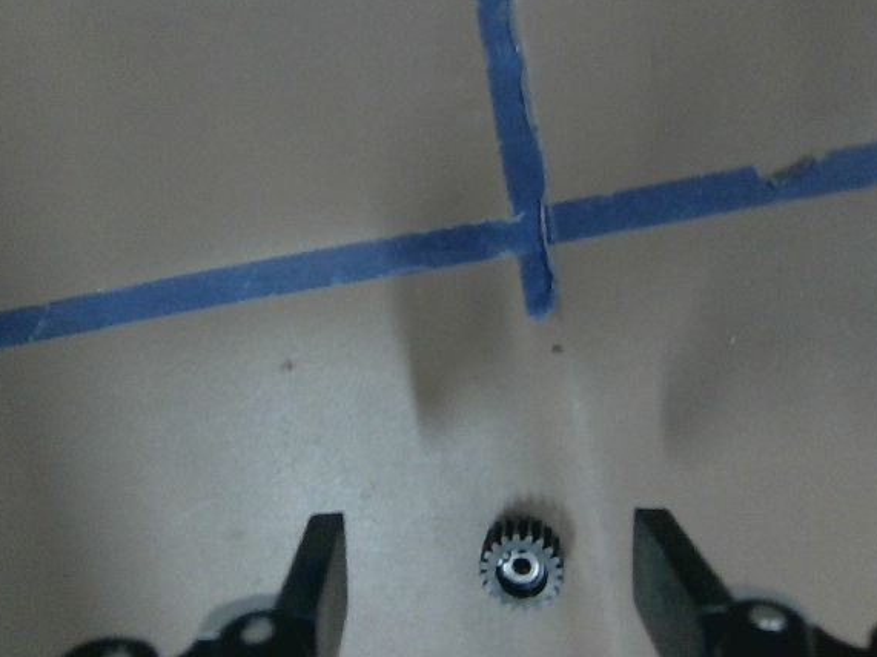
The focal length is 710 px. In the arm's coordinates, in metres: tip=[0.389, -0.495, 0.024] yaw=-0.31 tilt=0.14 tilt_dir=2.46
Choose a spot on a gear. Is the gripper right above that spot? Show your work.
Gear: at (521, 564)
Where the gripper would land: (494, 495)
Offset right in the image ~ 0.007 m
Offset up in the image ~ -0.018 m
Image right, in the arm's axes = (cos(yaw), sin(yaw)) = (cos(-0.31), sin(-0.31)) = (0.952, -0.305)
Image up, in the arm's axes = (-sin(yaw), cos(yaw)) = (0.305, 0.952)
Move = offset right * image right + offset up * image up = 0.007 * (0.952, -0.305) + (-0.018) * (0.305, 0.952) = (0.001, -0.019) m
New position = tip + move = (0.389, -0.495) + (0.001, -0.019) = (0.390, -0.514) m
Distance to move = sqrt(0.001**2 + (-0.019)**2) = 0.019 m
Lined up (within 0.02 m)? 0.019 < 0.02, so yes
